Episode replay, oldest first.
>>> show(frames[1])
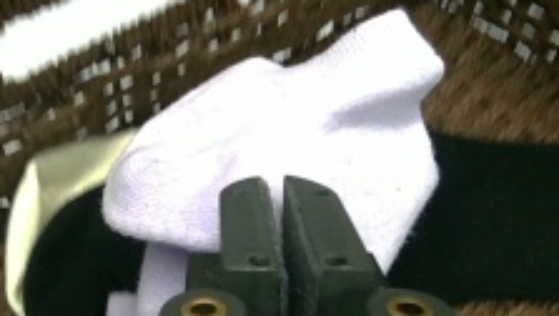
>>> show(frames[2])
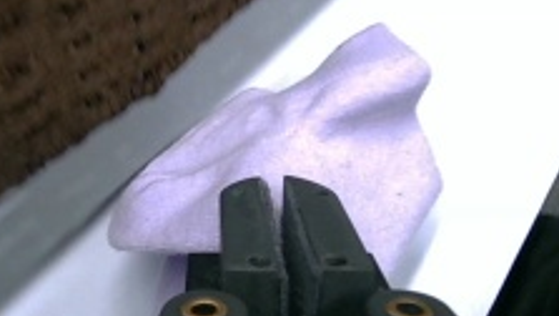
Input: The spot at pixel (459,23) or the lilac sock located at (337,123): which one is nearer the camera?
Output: lilac sock located at (337,123)
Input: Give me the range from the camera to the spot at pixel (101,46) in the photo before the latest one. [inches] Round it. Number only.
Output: 7
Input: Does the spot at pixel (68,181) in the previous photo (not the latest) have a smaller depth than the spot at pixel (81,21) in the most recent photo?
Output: No
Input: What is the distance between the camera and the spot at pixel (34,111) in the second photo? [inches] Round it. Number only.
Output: 6
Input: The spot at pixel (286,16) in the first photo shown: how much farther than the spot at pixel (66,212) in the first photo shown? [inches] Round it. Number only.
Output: 2
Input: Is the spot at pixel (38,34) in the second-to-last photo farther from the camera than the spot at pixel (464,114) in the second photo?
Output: No
